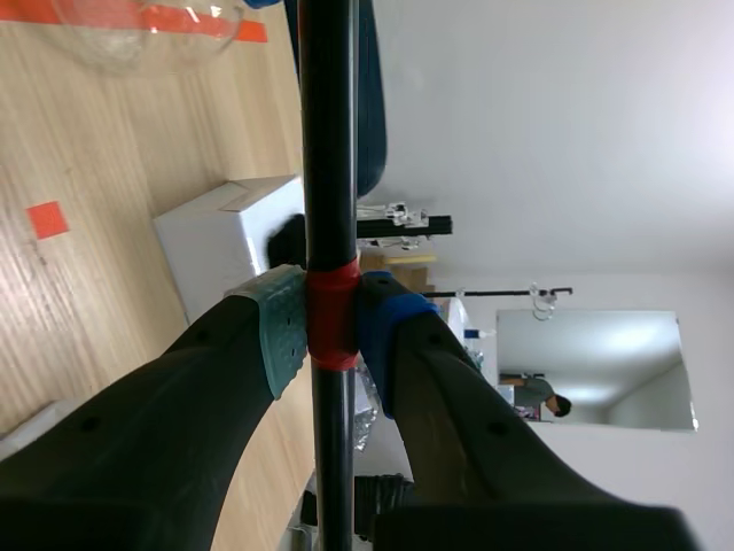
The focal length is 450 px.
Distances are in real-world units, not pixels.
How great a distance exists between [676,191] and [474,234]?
2.908 ft

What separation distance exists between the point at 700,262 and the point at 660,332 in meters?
0.41

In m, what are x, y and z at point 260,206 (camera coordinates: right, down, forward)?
(-0.086, -0.051, 0.343)

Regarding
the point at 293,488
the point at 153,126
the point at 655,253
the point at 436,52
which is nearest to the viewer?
the point at 153,126

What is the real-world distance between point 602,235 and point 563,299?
48.4 centimetres

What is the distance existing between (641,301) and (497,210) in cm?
102.5

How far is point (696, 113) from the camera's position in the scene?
1.47 meters

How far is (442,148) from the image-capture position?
70.16 inches

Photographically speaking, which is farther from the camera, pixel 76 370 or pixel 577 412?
pixel 577 412

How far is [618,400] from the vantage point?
89.24 inches

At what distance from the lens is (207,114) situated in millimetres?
404

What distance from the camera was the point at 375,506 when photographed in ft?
6.95

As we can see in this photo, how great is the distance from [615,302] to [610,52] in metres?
1.52

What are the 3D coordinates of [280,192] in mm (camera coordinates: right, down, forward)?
(-78, -67, 373)

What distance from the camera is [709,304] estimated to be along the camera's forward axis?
7.538 feet

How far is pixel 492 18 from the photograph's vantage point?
128.2cm

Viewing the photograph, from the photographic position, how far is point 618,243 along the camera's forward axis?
2.22 m

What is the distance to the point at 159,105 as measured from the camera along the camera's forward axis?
0.35 m

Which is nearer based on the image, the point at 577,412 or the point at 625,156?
the point at 625,156

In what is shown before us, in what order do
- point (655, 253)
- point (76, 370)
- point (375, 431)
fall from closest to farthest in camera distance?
point (76, 370) < point (655, 253) < point (375, 431)

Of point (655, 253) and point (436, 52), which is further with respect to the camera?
point (655, 253)

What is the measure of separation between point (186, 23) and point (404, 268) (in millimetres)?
2439

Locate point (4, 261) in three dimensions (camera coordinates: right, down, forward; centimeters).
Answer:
(-20.0, -0.6, 23.9)
